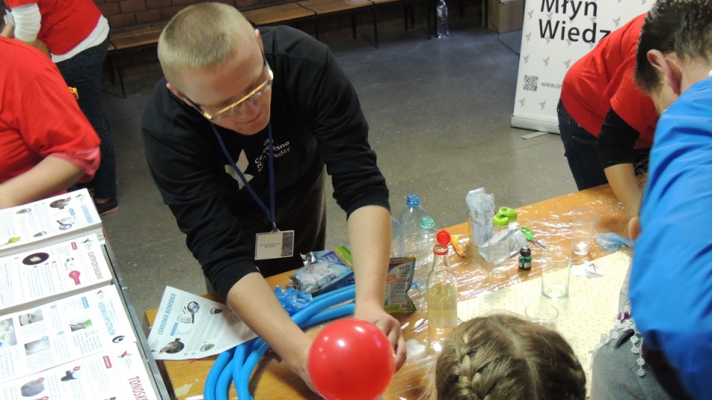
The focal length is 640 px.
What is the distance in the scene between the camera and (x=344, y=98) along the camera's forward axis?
163 cm

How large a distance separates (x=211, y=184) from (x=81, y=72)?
2.65 metres

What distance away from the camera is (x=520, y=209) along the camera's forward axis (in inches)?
79.4

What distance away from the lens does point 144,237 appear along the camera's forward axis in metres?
3.61

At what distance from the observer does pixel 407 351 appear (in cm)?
149

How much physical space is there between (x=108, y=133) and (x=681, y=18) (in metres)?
3.26

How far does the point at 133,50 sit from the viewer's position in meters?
5.50

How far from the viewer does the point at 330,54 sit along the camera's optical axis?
1679 mm

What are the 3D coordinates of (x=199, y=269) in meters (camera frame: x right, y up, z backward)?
(-0.80, -0.36, -3.27)

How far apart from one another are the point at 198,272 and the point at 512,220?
1.89 metres

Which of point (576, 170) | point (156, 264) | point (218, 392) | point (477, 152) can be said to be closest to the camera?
point (218, 392)

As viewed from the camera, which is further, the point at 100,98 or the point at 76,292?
the point at 100,98

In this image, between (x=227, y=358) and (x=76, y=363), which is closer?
(x=76, y=363)

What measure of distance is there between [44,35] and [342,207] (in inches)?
113

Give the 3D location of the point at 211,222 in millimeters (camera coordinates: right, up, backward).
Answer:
(-353, -55, -1561)

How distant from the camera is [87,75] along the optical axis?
12.5 ft

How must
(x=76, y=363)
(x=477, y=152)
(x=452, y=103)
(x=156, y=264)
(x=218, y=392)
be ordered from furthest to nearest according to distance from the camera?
(x=452, y=103), (x=477, y=152), (x=156, y=264), (x=218, y=392), (x=76, y=363)

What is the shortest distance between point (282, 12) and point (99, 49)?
2.43 m

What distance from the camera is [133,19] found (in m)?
5.89

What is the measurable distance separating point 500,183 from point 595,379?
2.73 metres

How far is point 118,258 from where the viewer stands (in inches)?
135

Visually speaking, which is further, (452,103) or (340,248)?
(452,103)

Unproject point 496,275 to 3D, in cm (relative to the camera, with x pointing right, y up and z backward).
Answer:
(38, -21, -173)
